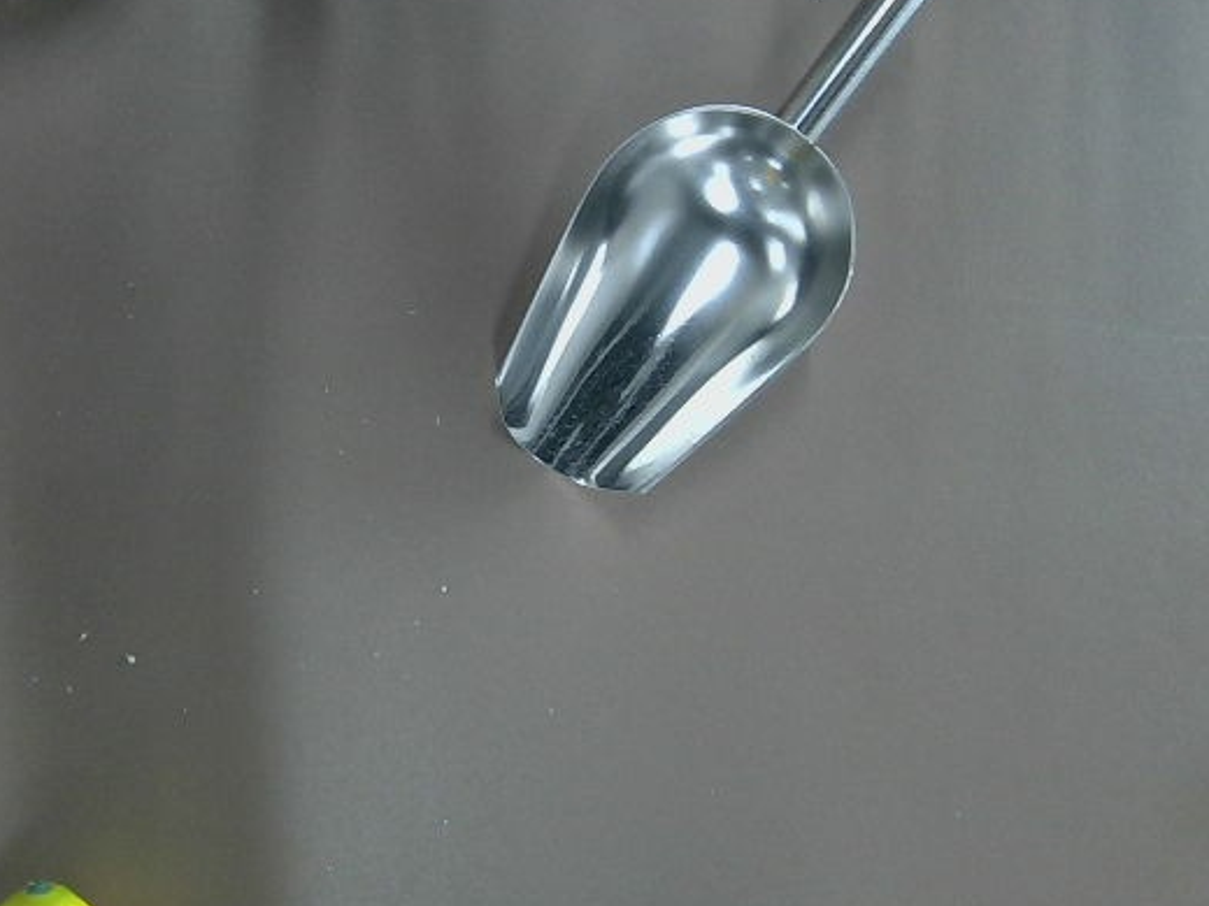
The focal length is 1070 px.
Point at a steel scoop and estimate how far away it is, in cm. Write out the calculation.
Location: (698, 270)
Opposite edges: (643, 129), (853, 240)
Apparent span = √((853 - 643)² + (240 - 129)²) = 238 px
Actual span ≈ 8.4 cm
Depth = focal length · actual span / apparent span = 1070 · 8.4 / 238 = 37.8 cm
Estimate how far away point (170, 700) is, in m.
0.396
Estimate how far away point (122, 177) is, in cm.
40.1
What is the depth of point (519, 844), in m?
0.402
